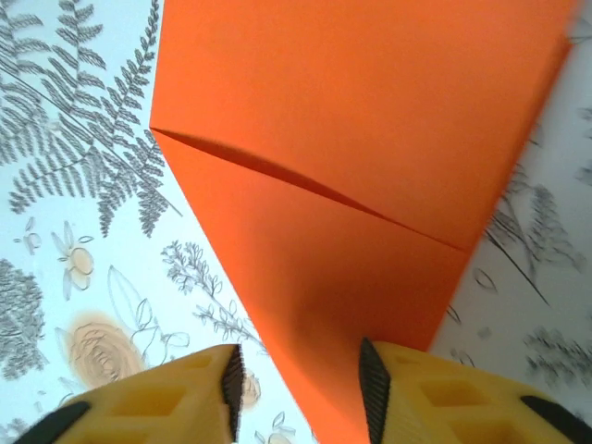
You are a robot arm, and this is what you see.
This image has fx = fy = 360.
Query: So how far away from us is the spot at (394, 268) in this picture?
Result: Around 9.4 cm.
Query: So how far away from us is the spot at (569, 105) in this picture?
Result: Around 7.6 cm.
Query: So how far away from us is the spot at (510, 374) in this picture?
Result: Around 9.3 cm.
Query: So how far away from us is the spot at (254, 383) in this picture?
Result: Around 12.1 cm.
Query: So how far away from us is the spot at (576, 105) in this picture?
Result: Around 7.6 cm.
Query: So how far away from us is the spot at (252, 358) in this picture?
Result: Around 11.9 cm.
